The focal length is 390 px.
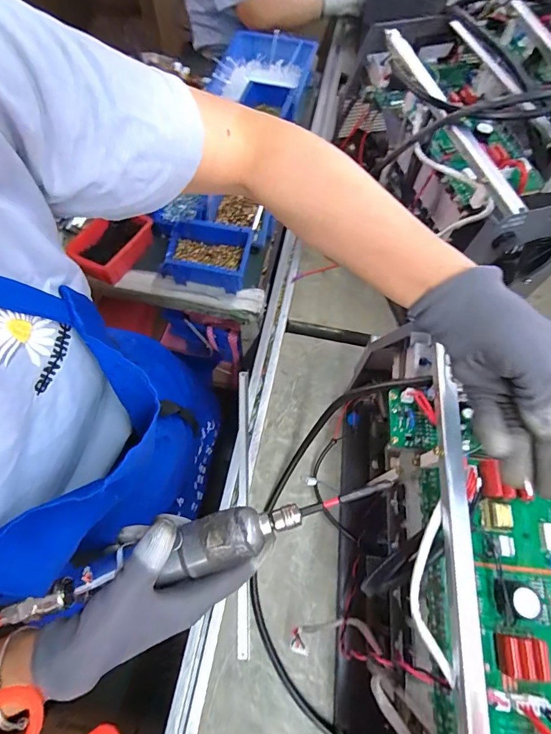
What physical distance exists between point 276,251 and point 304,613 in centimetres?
63.4

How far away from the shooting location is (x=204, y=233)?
713 millimetres

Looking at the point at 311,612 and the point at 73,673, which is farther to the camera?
the point at 311,612

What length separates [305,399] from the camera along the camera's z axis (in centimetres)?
67.5

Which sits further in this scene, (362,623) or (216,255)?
(216,255)

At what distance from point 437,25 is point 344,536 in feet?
2.729

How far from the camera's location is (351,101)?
749 millimetres

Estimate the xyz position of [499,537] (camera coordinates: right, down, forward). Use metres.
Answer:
(0.200, 0.152, 0.352)

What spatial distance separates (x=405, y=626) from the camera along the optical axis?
1.334 feet

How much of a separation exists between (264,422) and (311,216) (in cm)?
40.9

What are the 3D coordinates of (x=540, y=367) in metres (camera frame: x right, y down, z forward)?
(0.169, 0.000, 0.250)

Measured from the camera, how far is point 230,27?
43.17 inches

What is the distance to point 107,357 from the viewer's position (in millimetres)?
275

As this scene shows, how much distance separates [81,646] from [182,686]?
33.0cm

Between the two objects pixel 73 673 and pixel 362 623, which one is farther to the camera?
pixel 362 623

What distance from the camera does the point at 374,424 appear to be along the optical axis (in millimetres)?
628

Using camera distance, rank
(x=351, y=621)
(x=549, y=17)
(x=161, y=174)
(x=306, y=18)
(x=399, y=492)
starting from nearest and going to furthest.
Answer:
(x=161, y=174) → (x=399, y=492) → (x=351, y=621) → (x=549, y=17) → (x=306, y=18)

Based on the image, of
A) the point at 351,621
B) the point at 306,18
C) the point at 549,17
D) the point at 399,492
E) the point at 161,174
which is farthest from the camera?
the point at 306,18

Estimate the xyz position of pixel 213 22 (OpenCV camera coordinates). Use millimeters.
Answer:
(-179, -1004, 1107)

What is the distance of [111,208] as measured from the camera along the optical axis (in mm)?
266

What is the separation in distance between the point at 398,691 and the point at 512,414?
1.065 ft

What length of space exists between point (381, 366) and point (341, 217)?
318 mm

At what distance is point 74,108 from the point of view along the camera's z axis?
0.662 ft
